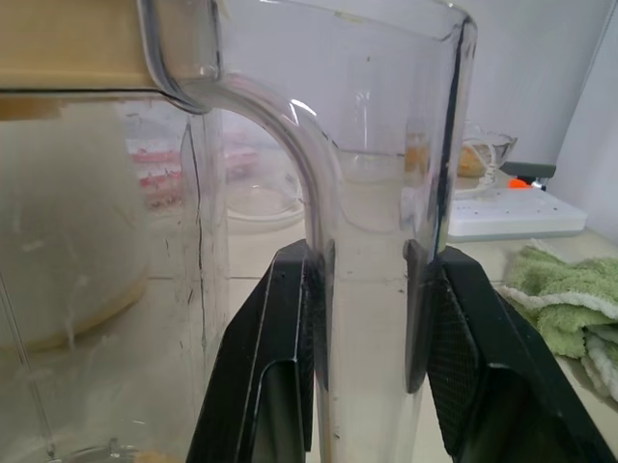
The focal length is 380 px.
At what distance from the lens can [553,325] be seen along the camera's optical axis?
0.251 metres

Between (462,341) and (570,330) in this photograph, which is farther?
(570,330)

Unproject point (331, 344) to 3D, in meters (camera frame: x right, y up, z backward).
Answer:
(0.005, -0.023, -0.078)

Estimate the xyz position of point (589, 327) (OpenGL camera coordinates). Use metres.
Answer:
(0.190, -0.064, -0.252)

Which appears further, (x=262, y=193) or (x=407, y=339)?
(x=262, y=193)

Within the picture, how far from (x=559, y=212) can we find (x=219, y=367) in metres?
0.470

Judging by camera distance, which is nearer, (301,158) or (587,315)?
(301,158)

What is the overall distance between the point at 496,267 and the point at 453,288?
319 mm

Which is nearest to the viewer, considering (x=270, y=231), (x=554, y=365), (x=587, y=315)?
(x=554, y=365)

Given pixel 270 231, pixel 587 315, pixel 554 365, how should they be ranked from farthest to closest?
pixel 270 231
pixel 587 315
pixel 554 365

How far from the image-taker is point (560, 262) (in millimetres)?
302

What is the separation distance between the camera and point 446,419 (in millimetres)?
69

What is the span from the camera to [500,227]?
0.416 metres

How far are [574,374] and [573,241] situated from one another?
0.234 m

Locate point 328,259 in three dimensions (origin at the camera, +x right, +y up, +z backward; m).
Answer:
(0.004, -0.005, -0.075)

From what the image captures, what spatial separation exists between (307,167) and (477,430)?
0.054m

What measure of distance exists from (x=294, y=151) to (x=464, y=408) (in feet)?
0.175

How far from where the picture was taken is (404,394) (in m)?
0.082

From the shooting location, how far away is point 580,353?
24.3 cm

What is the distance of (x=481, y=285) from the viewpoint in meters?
0.071

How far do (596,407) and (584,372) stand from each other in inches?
0.90

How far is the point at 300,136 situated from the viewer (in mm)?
70

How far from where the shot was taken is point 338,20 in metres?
0.063
